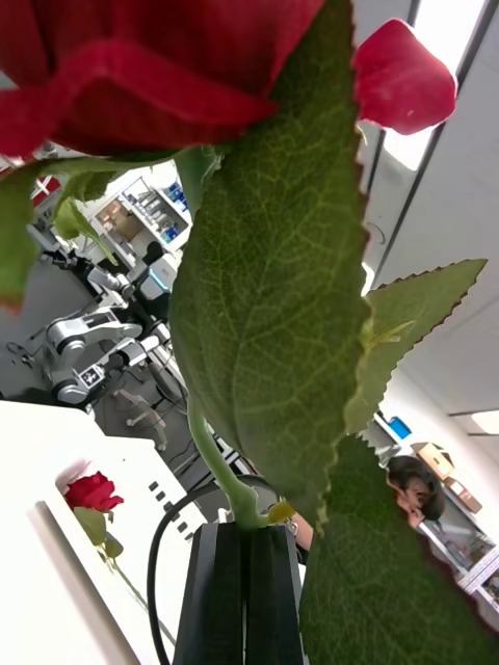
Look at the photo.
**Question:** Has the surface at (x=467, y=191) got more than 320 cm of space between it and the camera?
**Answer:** no

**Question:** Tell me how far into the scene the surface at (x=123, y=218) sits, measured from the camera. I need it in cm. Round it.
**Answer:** around 643 cm

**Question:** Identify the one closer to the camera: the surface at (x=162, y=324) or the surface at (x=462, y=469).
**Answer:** the surface at (x=162, y=324)

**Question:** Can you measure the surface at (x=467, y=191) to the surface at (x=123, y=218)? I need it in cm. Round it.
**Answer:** around 523 cm

